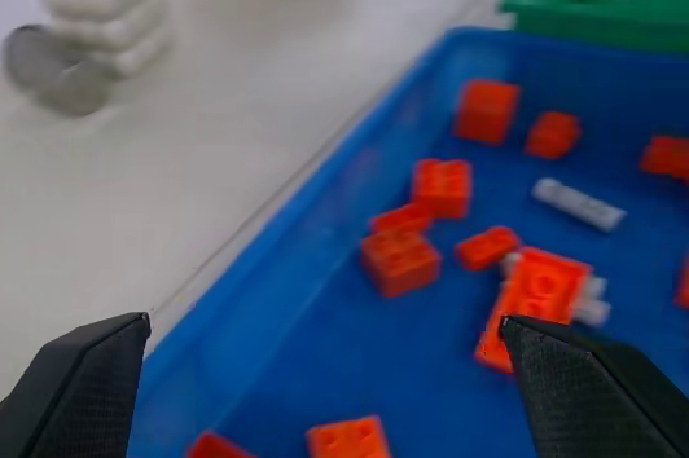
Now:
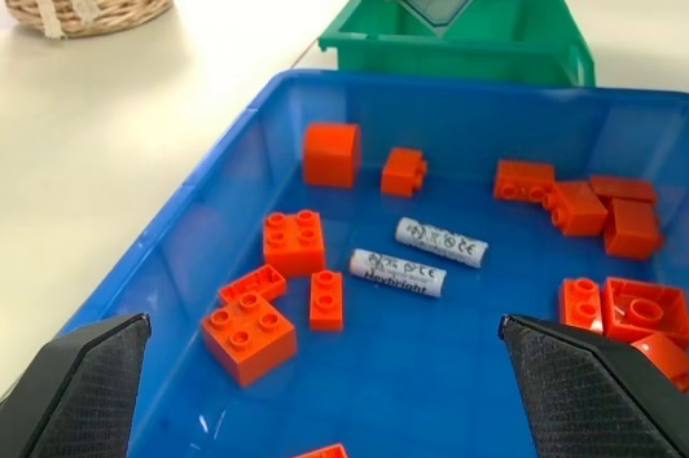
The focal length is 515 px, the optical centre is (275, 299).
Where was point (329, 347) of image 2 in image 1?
[458, 278]
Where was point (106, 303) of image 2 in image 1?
[296, 212]
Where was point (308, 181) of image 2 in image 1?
[458, 134]
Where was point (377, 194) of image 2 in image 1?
[521, 153]
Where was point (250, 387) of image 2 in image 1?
[392, 298]
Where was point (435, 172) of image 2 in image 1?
[588, 139]
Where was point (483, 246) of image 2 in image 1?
[618, 213]
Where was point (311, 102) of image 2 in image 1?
[475, 60]
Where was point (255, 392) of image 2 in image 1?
[392, 303]
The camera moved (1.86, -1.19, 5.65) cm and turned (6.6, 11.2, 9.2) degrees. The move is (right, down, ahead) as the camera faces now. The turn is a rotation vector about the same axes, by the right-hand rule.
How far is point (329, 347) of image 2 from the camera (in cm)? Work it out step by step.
Match in image 1: (458, 278)
Lens distortion: small
With the camera's turn undone = (458, 278) rotated by (-6.6, -11.2, -9.2) degrees = (350, 317)
Parallax in y = 317 - 347 = -30 px
Pixels from centre = 317 - 299 = 18 px
Depth = (focal length * move down - pixels from centre * move ahead) / parallax = (515 * (-1.19) - 18 * 5.65) / (-30) = (-612.85 - 101.7) / (-30) = -714.55 / (-30) = 23.8 cm
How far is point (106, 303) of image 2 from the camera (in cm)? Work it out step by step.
Match in image 1: (296, 212)
Lens distortion: small
With the camera's turn undone = (296, 212) rotated by (-6.6, -11.2, -9.2) degrees = (186, 277)
Parallax in x = 186 - 106 = 80 px
Pixels from centre = 186 - 275 = -89 px
Depth = (focal length * move right - pixels from centre * move ahead) / parallax = (515 * 1.86 - (-89) * 5.65) / 80 = (957.9 - (-502.85)) / 80 = 1460.75 / 80 = 18.3 cm
